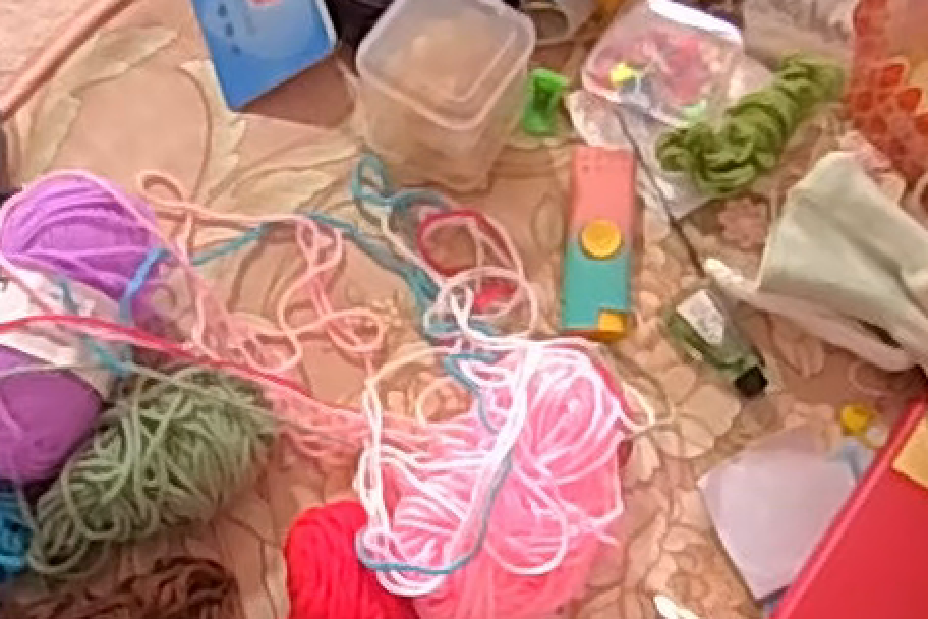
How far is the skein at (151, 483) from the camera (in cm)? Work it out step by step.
Edges: (211, 369), (50, 577)
Real span ≈ 9.8 cm
Apparent span = √((211 − 50)² + (577 − 369)²) = 263 px
Focal length ≈ 1370 px
Depth = focal length × real span / apparent span = 1370 × 9.8 / 263 = 51.0 cm
